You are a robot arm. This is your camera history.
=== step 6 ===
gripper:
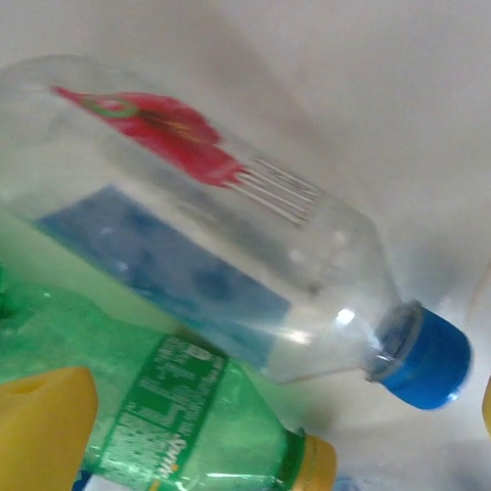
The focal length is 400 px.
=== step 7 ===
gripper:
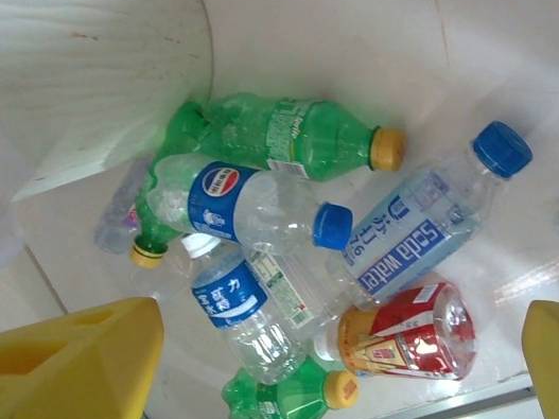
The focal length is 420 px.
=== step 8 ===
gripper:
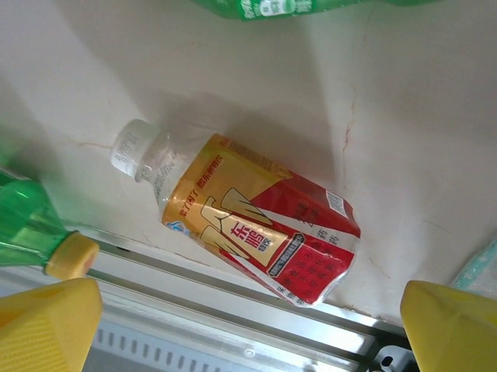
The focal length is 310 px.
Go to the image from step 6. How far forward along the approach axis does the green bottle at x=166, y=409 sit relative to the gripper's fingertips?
around 3.8 cm

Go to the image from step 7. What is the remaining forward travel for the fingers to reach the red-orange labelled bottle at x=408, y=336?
around 13.6 cm

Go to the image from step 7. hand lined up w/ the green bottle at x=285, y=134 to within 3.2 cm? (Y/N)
N

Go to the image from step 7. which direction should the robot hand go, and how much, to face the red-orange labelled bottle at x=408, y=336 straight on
right by 4.7 cm, down by 15.8 cm

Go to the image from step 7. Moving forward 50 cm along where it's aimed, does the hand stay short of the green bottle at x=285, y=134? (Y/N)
N

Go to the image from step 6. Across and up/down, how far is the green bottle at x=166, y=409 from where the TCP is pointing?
left by 4.7 cm, down by 5.1 cm

